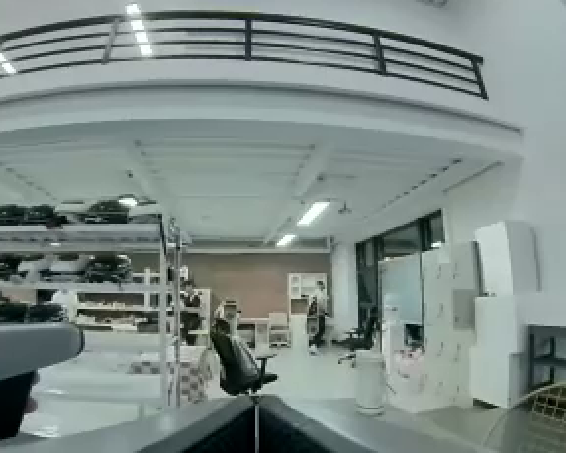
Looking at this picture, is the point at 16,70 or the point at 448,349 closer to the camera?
the point at 16,70

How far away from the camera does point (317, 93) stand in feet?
7.387

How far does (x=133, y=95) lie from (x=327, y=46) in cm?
181.4

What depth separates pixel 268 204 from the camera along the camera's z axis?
15.515 feet

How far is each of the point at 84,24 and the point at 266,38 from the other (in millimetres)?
1778

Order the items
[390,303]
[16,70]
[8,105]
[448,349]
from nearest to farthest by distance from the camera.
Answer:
[8,105], [16,70], [448,349], [390,303]

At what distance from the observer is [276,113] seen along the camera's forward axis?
2.157m

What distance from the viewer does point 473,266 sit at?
2737 millimetres

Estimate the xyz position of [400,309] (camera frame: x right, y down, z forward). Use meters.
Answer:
(1.964, 1.347, 4.700)

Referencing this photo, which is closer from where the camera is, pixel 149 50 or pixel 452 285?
pixel 149 50

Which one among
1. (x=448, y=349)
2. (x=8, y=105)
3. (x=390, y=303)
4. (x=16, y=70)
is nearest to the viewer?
(x=8, y=105)

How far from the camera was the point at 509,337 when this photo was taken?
2141mm

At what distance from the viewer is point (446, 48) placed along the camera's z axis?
2.919 metres

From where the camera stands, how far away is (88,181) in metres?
3.483

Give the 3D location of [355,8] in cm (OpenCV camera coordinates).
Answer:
(83.8, -246.3, 301.1)

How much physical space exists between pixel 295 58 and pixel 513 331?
3.022 m

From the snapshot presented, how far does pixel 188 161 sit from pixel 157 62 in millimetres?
1333

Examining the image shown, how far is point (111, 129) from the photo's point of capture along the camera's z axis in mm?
2039

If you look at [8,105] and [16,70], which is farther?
[16,70]

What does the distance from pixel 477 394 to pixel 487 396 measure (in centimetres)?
14.1

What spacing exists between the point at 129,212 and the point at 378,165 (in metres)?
2.818

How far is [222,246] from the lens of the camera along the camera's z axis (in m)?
6.350

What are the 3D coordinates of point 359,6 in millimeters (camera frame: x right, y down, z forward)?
(893, -2515, 3033)
